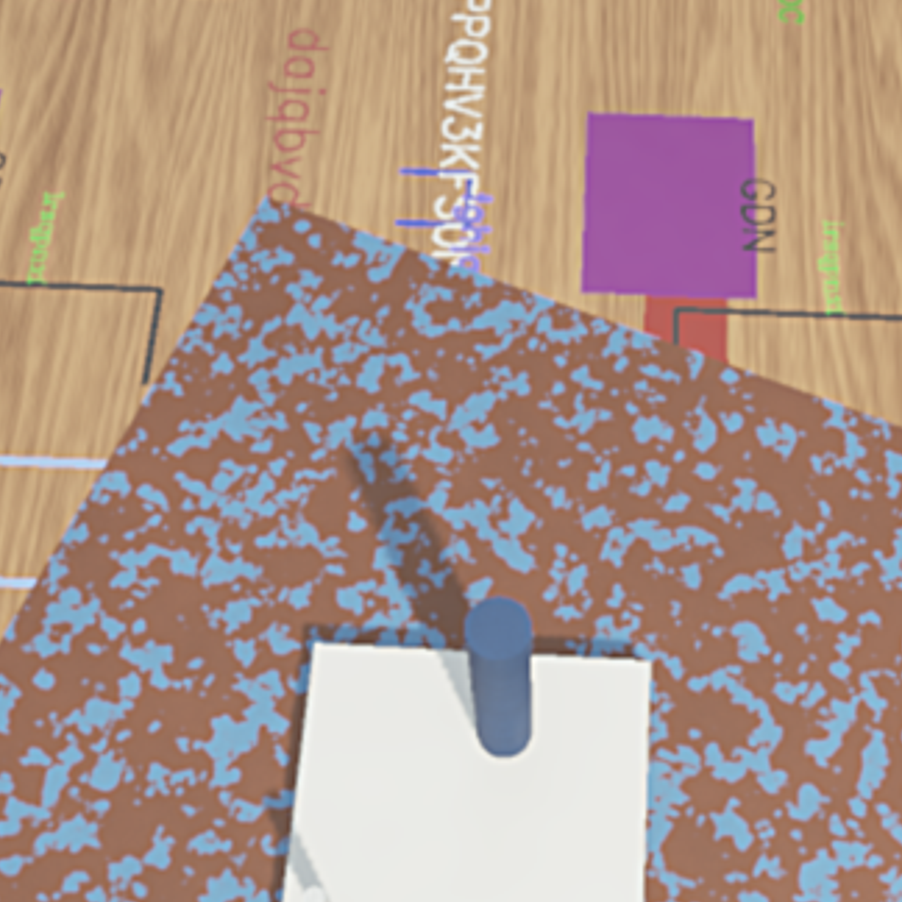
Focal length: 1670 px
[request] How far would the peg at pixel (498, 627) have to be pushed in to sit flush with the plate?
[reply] 0.064 m.
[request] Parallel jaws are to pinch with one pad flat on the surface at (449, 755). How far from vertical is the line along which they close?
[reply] 0 degrees.
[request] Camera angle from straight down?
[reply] 26 degrees.
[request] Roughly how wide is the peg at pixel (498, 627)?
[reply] 0.012 m.
